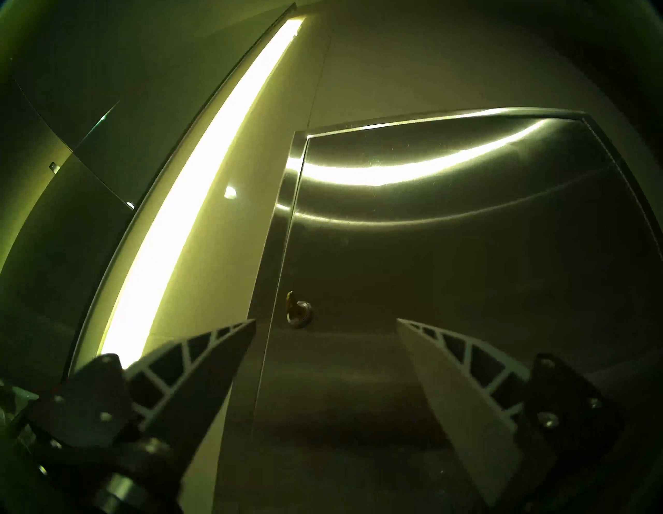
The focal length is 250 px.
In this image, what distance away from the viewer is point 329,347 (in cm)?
19.4

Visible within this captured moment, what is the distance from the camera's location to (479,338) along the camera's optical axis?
0.171 metres

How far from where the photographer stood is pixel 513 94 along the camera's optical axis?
31.2 cm

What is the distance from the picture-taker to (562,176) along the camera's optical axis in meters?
0.220

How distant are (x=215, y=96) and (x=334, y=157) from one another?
0.937ft

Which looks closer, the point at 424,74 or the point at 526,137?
the point at 526,137

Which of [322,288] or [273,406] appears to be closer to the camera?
[273,406]

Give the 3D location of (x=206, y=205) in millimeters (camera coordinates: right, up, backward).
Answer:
(-167, 69, -337)

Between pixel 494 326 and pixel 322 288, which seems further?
pixel 322 288

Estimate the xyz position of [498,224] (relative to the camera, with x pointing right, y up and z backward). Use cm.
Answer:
(15.4, 2.7, -21.3)

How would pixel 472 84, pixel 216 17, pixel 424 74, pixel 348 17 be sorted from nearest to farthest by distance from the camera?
1. pixel 472 84
2. pixel 424 74
3. pixel 348 17
4. pixel 216 17

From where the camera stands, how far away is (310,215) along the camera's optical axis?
274mm

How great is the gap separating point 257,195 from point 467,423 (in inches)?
12.26

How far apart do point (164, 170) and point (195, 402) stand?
33.9cm

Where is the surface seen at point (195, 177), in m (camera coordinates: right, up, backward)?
(-0.201, 0.118, -0.370)

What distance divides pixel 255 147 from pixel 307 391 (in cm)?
34.6

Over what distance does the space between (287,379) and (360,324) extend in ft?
0.234

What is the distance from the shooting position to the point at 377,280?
0.214 meters

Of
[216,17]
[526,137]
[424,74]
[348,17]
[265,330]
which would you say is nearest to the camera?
[265,330]

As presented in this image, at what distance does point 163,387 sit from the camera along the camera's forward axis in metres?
0.066

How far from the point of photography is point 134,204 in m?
0.278

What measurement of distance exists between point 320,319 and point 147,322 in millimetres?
202

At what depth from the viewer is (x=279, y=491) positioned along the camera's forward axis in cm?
14.8
